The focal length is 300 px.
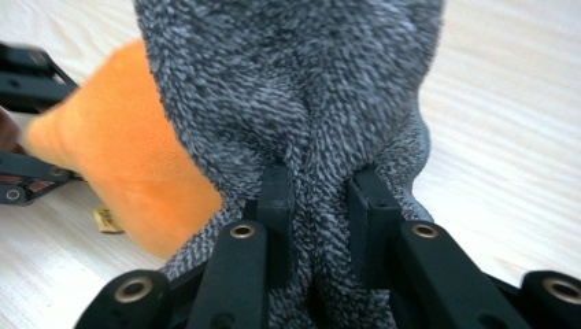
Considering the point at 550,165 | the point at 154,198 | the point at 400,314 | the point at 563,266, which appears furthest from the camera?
the point at 550,165

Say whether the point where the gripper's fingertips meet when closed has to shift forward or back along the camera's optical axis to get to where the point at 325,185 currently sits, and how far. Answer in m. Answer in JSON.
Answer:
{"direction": "back", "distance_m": 0.027}

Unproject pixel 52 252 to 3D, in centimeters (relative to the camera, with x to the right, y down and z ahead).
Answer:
(-14.7, 5.5, 18.3)

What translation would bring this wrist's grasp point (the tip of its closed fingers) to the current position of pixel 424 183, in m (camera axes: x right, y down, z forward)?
(0.083, 0.006, 0.090)

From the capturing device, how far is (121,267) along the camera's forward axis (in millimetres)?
179

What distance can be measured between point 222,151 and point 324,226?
0.037m

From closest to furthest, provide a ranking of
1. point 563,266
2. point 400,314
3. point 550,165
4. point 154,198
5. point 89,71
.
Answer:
point 400,314 → point 154,198 → point 563,266 → point 550,165 → point 89,71

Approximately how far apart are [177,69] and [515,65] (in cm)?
28.9

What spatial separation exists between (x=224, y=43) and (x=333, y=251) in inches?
2.56

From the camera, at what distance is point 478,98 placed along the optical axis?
0.237 meters

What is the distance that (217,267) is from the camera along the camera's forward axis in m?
0.057

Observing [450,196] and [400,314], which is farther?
[450,196]

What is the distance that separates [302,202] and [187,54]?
0.052m

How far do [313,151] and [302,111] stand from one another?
1.2 cm

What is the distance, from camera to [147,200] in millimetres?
103

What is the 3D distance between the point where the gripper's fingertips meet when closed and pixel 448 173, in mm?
138

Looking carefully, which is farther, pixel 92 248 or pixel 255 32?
pixel 92 248

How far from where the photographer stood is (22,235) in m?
0.189

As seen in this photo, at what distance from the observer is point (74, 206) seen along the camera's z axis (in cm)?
19.7

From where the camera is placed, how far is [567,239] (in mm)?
184

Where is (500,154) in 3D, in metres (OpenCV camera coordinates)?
(0.152, -0.007, 0.213)

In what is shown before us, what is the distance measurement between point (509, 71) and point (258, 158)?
0.264 meters

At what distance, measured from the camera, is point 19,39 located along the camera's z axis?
0.896 ft

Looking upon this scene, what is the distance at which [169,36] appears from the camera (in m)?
0.078

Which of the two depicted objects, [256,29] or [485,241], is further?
[485,241]

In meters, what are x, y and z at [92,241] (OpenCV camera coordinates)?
(-0.124, 0.049, 0.186)

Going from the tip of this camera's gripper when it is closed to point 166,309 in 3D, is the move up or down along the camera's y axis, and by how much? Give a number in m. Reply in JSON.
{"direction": "down", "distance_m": 0.022}
